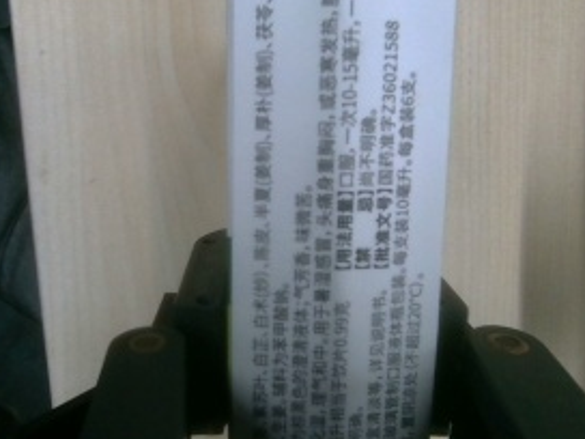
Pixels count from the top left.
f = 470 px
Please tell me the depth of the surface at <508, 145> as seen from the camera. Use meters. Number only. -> 0.157
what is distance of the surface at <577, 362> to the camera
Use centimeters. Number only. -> 16.8
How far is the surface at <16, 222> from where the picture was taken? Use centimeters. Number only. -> 24.0
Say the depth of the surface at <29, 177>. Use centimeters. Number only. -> 14.1
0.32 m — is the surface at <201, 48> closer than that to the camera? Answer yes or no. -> yes
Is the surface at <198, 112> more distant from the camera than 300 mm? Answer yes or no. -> no
